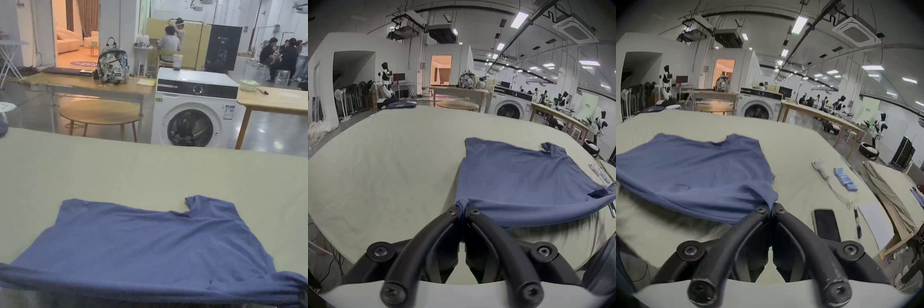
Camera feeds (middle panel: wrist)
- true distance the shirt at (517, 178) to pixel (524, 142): 12.6 inches
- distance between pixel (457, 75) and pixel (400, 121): 234.7 inches
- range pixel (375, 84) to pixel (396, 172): 150.8 inches
